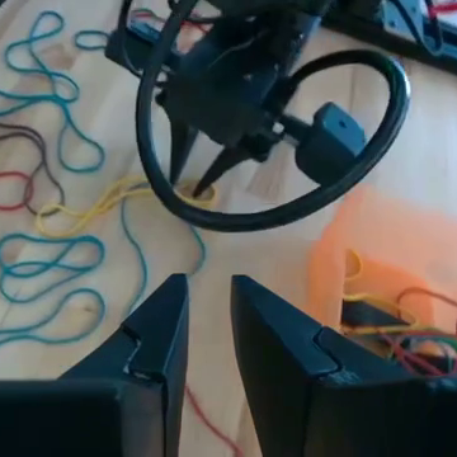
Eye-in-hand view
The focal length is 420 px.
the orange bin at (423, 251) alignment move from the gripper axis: right: 185 mm, then down: 81 mm
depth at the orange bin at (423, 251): 332 mm
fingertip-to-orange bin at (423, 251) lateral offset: right: 185 mm
